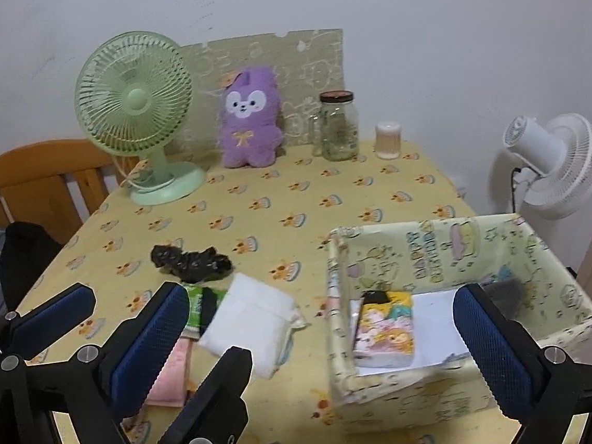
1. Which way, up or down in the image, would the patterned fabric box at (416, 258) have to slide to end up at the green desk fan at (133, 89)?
Up.
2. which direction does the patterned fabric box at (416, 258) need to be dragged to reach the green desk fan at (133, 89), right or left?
Left.
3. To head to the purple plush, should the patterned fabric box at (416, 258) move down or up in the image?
Up.
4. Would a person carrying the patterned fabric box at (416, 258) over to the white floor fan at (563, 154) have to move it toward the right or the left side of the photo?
Right.
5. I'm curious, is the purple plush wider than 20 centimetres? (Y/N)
N.
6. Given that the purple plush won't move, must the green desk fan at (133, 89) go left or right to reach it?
Right.
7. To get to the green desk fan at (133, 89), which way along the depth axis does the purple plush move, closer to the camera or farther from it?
Closer.
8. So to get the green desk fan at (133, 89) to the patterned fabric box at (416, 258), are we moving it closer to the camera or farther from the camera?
Closer.
